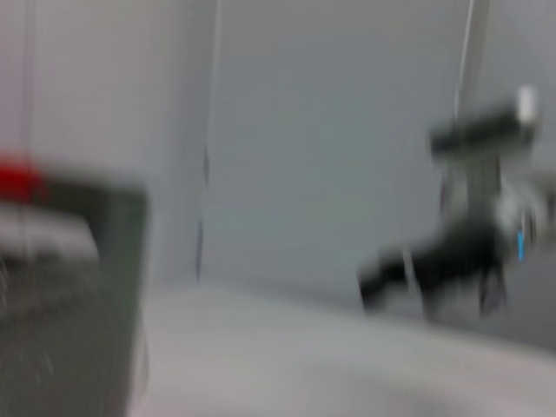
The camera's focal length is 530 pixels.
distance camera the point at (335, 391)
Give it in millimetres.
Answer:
542 mm.
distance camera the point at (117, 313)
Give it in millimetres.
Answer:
324 mm.
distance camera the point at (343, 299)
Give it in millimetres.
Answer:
879 mm.
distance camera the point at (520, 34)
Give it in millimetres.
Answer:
781 mm.
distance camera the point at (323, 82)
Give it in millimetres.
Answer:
861 mm.
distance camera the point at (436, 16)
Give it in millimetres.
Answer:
806 mm.
